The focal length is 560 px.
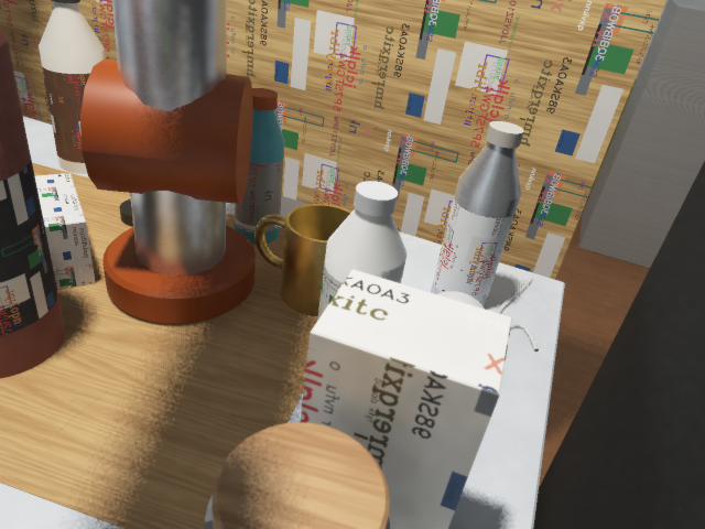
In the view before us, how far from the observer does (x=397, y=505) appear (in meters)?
0.300

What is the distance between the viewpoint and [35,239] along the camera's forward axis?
39.3 centimetres

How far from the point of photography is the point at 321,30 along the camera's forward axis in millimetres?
815

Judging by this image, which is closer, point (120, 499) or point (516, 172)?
point (120, 499)

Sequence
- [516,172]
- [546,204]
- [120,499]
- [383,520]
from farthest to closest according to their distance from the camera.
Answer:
1. [546,204]
2. [516,172]
3. [120,499]
4. [383,520]

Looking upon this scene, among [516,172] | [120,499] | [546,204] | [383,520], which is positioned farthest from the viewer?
[546,204]

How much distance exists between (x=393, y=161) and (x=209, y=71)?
0.488m

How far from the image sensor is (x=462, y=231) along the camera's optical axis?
517 mm

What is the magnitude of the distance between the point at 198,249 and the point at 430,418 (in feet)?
0.970

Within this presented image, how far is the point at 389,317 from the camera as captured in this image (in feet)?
0.902

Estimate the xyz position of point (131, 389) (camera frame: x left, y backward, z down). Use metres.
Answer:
(0.168, -0.424, 0.095)

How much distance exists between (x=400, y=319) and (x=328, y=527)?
0.329 ft

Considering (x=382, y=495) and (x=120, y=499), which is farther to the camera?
(x=120, y=499)

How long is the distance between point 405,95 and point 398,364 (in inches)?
25.06

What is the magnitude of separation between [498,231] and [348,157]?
434 mm

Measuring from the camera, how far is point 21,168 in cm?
36.5

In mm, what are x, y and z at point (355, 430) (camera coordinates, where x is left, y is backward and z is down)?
(-1, -282, 84)

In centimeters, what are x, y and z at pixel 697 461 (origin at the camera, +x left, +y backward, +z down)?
(-21.4, -34.5, 12.2)

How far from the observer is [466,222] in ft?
1.675

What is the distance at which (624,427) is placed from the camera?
51.2 centimetres

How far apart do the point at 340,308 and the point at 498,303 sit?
34.5 cm

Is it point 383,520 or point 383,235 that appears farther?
point 383,235

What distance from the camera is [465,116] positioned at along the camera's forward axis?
2.612ft
